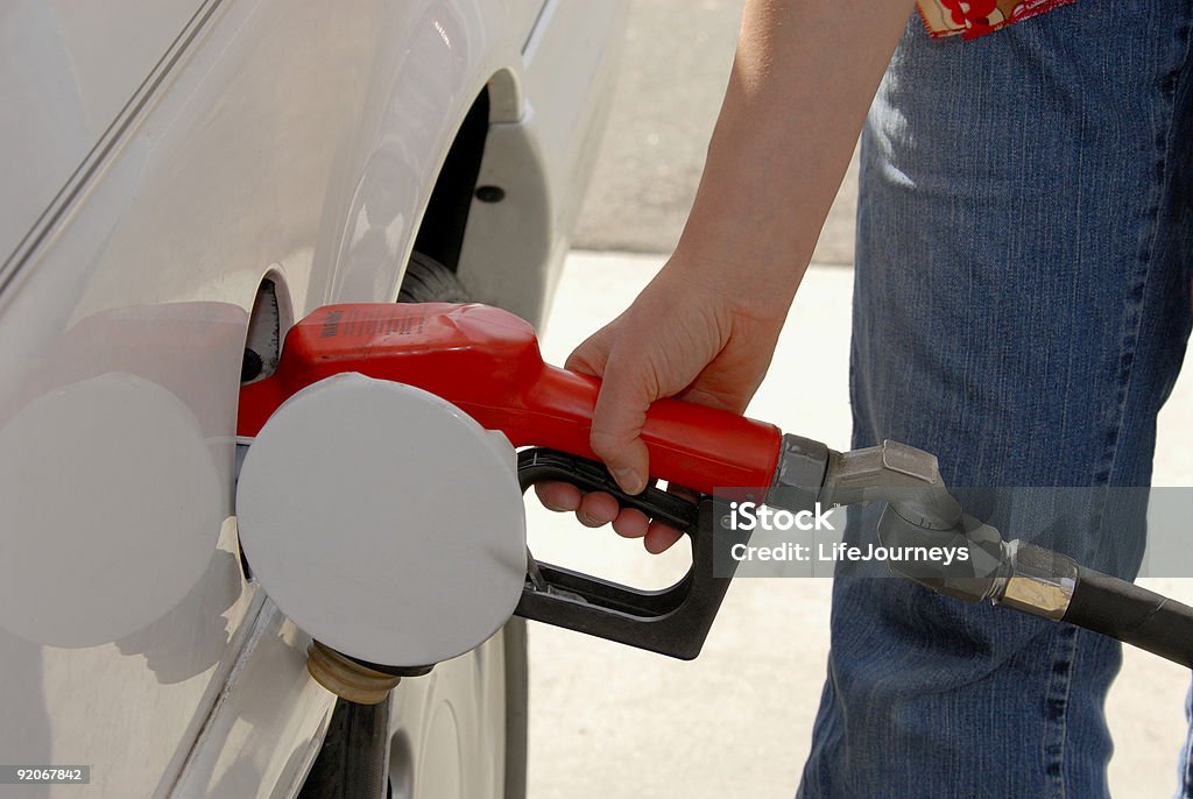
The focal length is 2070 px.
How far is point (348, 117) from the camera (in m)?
1.04
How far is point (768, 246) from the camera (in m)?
1.10
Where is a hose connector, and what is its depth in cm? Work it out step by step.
Location: (1038, 581)
Opposite edges: (1007, 558), (1067, 603)
Span in pixels = sqrt((1067 - 1007)**2 + (603 - 558)**2) = 75 px
Physical span ~ 3.9 cm
Depth = focal length * physical span / span in pixels = 2070 * 3.9 / 75 = 107.6 cm
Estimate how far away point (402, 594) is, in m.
0.92
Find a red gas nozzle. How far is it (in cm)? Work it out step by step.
Location: (505, 389)
Opposite edges: (290, 332), (777, 455)
Span in pixels = sqrt((777 - 290)**2 + (455 - 332)**2) = 502 px
Physical span ~ 25.1 cm
Depth = focal length * physical span / span in pixels = 2070 * 25.1 / 502 = 103.5 cm
